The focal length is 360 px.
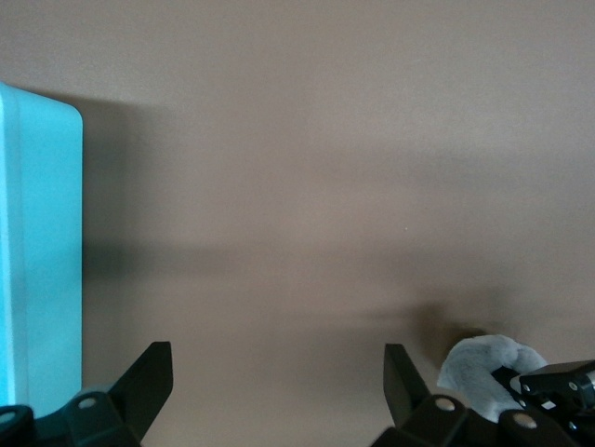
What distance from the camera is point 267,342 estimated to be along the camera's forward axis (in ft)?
1.119

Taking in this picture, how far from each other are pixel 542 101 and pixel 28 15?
0.409 metres

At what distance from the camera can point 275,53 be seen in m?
0.280

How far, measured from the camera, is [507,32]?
29.0 cm

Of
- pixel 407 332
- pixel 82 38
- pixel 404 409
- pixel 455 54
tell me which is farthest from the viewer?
pixel 407 332

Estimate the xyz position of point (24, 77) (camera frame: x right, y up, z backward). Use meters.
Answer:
(-0.206, 0.112, -0.268)

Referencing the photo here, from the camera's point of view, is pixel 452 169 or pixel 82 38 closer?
pixel 82 38

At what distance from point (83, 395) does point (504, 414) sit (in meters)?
0.123

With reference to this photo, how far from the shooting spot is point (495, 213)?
0.328m

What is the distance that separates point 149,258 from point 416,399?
259 millimetres

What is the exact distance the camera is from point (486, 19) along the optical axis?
287 millimetres

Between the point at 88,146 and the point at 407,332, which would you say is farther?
the point at 407,332

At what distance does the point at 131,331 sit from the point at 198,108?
20.6 cm

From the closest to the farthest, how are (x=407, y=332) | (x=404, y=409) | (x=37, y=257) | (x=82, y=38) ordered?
(x=404, y=409)
(x=37, y=257)
(x=82, y=38)
(x=407, y=332)

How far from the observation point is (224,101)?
28.5cm

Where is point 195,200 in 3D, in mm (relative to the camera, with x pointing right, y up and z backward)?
(-88, 22, -302)

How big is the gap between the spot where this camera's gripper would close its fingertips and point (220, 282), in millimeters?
170

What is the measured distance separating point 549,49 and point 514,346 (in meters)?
0.254

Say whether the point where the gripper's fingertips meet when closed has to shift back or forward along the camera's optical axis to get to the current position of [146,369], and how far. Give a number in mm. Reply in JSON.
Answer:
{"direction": "back", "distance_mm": 37}

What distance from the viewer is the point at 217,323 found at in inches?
13.05

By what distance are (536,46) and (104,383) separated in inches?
18.99

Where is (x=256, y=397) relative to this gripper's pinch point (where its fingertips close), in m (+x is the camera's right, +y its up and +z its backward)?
(-0.033, -0.105, -0.191)

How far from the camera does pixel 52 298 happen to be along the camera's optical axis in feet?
0.846

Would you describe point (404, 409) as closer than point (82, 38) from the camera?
Yes

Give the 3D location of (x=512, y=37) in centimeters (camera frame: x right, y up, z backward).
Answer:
(17.3, 15.5, -29.2)

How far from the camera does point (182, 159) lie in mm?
293

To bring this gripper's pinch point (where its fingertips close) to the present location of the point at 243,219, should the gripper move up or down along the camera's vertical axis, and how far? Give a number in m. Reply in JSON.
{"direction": "up", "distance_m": 0.069}
